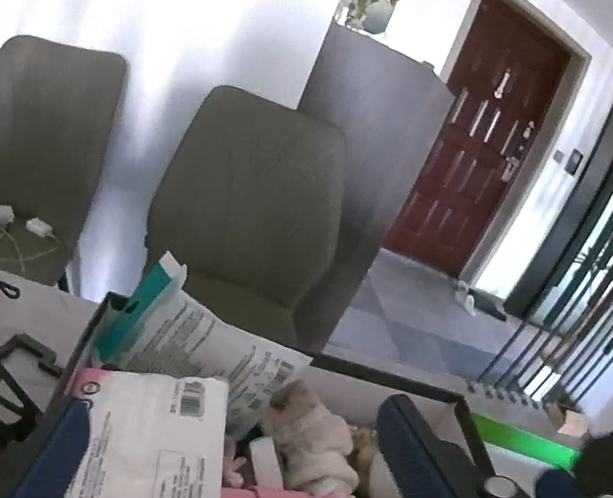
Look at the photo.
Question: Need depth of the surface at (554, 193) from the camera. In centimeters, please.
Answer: 278.9 cm

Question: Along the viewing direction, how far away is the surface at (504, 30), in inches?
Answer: 94.0 in

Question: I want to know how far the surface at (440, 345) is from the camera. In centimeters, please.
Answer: 223.4 cm

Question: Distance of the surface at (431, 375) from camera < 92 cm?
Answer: No

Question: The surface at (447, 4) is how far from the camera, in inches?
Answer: 87.0 in

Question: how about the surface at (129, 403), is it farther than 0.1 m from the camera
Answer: Yes

